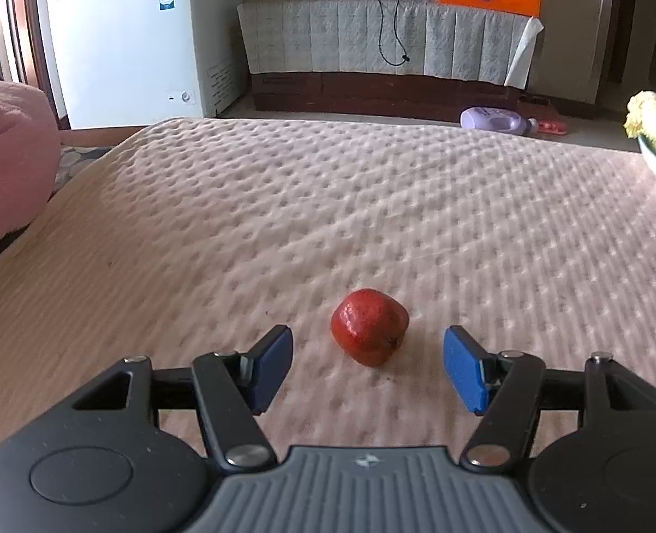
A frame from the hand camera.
Q1. Give the 3D distance separating the surface at 69,21 and the surface at 478,123. In feet, please. Round it.
A1. 6

Q2. What's the distance to the surface at 189,8 from the camera position? In feet, please. Round it.
A2. 4

Q3. Is the gap between the camera and the surface at 69,21 smaller than 3 feet?
A3. No.

Q4. How far off is the surface at 478,123 from whoever took this picture? In feet, please. Round it.
A4. 5

Q5. Let me know the depth of the surface at 649,29. In feet, please. Round it.
A5. 7

Q6. Can you measure the surface at 383,58 to the surface at 488,295? In feet, please. Round it.
A6. 5

